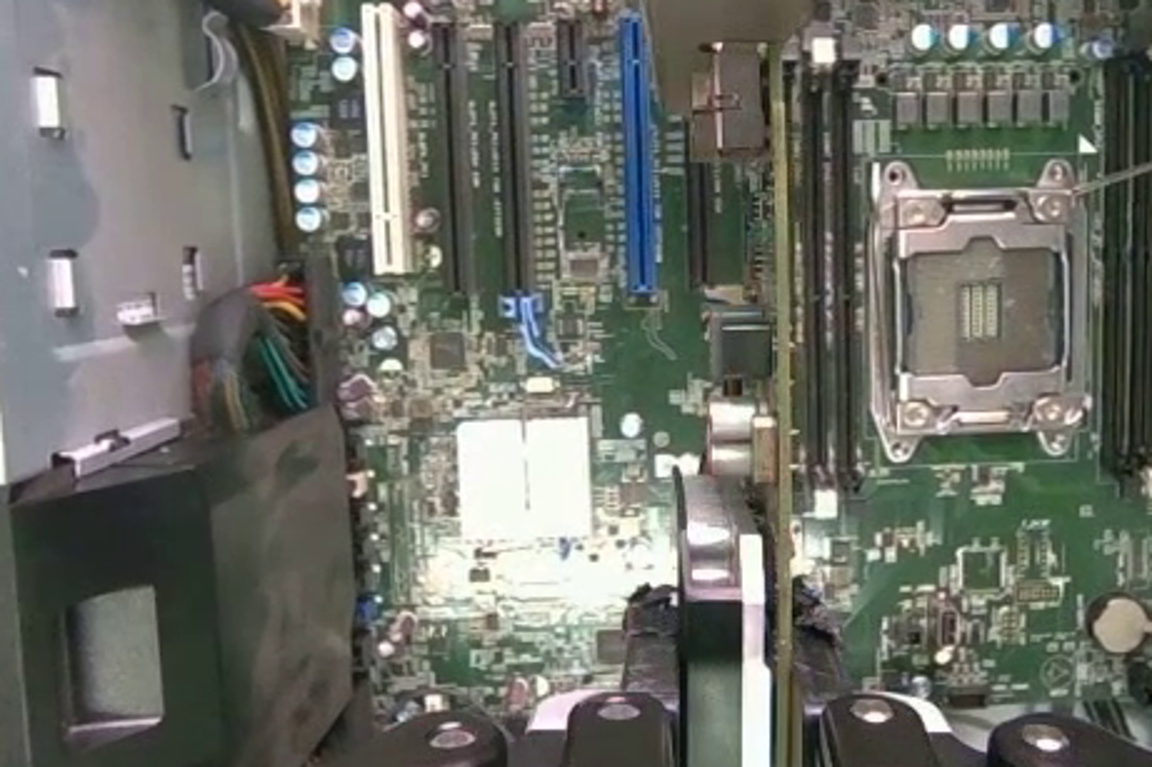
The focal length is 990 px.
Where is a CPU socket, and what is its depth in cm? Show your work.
Pixel: (978, 271)
Edges: (975, 192), (979, 434)
Size in pixels = sqrt((979 - 975)**2 + (434 - 192)**2) = 242 px
Real size ~ 8.3 cm
Distance from the camera = focal length * real size / size in pixels = 990 * 8.3 / 242 = 34.0 cm
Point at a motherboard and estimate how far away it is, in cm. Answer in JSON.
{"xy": [1013, 366], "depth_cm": 33.8}
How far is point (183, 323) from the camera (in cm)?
26.4
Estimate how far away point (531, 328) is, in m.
0.325
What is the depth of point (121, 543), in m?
0.204
